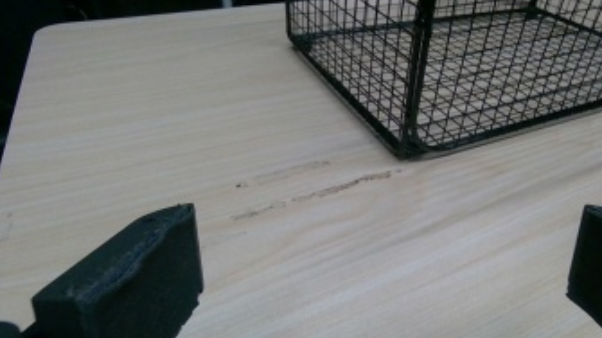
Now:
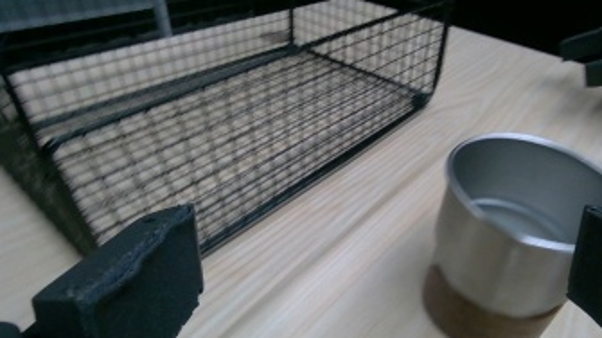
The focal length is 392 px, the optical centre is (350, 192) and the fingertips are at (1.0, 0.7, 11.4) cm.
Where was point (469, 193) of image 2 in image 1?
out of view
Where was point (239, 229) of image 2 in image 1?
[497, 135]
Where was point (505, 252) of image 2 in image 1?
out of view
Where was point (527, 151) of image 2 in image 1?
out of view
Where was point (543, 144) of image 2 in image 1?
out of view
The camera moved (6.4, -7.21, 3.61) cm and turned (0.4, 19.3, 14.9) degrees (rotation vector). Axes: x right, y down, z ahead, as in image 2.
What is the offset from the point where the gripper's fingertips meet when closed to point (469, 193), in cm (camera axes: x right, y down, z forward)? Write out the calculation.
Same point in image 1: out of view, so can't triangulate
Depth by eye ≈ 21.3 cm
Right of the camera = (x - centre x) · depth / focal length = (469 - 350) · 21.3 / 392 = 6.5 cm
Down from the camera = (y - centre y) · depth / focal length = (193 - 192) · 21.3 / 392 = 0.1 cm
Offset = (right, down, depth) - fingertips = (6.5, 0.1, 21.3) - (1.0, 0.7, 11.4) = (5.5, -0.6, 9.9) cm
Between the fingers? no
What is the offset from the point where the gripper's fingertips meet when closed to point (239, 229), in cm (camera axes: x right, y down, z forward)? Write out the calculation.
Same point in image 1: (497, 135)
Lens distortion: small
Corrected for the turn = (497, 135) rotated by (-0.4, -19.3, -14.9) degrees = (342, 124)
Shift in y = 124 - 229 = -105 px
Pixels from centre = 124 - 192 = -68 px
Depth = (focal length · move down - pixels from centre · move ahead) / shift = (392 · (-7.21) - (-68) · 3.61) / (-105) = (-2826.32 - (-245.48)) / (-105) = -2580.84 / (-105) = 24.6 cm
Right of the camera = (x - centre x) · depth / focal length = (239 - 350) · 24.6 / 392 = -7.0 cm
Down from the camera = (y - centre y) · depth / focal length = (229 - 192) · 24.6 / 392 = 2.3 cm
Offset = (right, down, depth) - fingertips = (-7.0, 2.3, 24.6) - (1.0, 0.7, 11.4) = (-8.0, 1.6, 13.2) cm
Between the fingers? no
